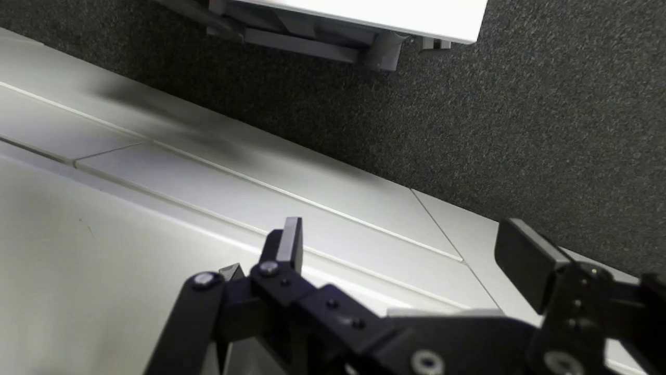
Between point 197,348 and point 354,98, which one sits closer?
point 197,348

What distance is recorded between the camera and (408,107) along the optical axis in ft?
4.040

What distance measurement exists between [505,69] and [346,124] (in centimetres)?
55.7

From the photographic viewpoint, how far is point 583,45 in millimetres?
1164

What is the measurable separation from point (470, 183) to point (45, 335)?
1.230m

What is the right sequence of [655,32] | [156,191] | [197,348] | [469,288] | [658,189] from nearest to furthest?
[197,348] → [156,191] → [469,288] → [655,32] → [658,189]

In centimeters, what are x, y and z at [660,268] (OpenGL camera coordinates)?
(125.4, -30.7, -134.6)

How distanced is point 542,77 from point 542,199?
0.430 m

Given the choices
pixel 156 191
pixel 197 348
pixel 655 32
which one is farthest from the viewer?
pixel 655 32

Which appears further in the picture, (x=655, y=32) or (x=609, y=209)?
(x=609, y=209)

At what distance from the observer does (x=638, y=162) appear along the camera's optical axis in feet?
4.115

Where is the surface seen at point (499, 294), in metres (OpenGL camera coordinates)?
(0.269, -0.168, -0.558)

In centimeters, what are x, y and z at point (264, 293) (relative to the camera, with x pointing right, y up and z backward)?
(-1.9, -3.1, -10.5)

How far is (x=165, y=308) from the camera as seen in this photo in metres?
0.414

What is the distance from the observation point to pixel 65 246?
0.398 m

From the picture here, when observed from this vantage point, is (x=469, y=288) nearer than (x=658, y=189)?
Yes

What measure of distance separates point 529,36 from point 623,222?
2.519 feet

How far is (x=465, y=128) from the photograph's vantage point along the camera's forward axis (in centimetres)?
124.4

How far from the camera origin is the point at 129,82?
43.81 inches

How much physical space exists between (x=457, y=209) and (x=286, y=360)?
43.46 inches

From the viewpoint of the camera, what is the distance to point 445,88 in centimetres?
121.2

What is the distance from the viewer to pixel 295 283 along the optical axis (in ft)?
0.347
